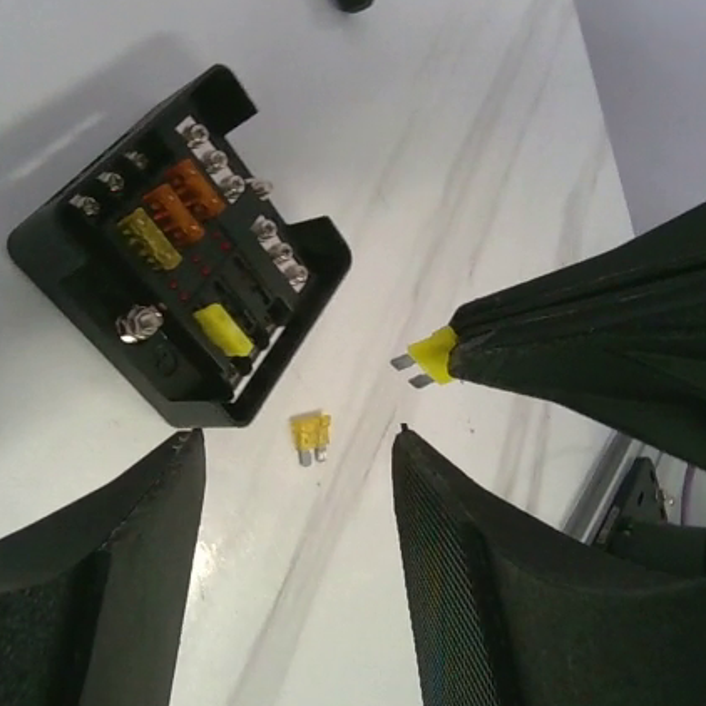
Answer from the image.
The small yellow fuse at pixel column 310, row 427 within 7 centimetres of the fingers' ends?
Nope
